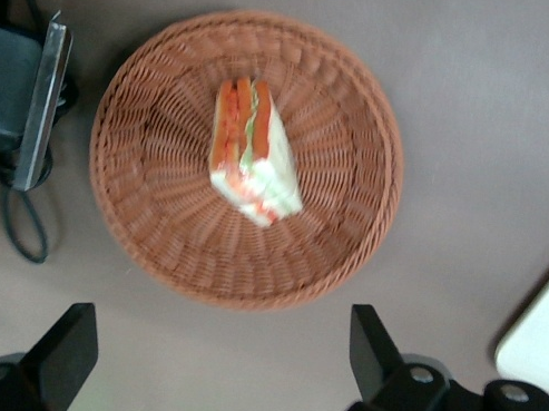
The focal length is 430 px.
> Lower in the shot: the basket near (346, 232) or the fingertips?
the fingertips
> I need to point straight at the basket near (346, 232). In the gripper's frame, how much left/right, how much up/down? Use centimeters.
right by 10.3 cm and down by 5.4 cm
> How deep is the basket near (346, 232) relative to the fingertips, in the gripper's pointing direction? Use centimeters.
26.9 cm
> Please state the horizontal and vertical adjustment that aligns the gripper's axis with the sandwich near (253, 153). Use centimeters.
right by 0.9 cm and up by 3.9 cm
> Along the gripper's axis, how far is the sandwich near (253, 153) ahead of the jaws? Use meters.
0.166 m
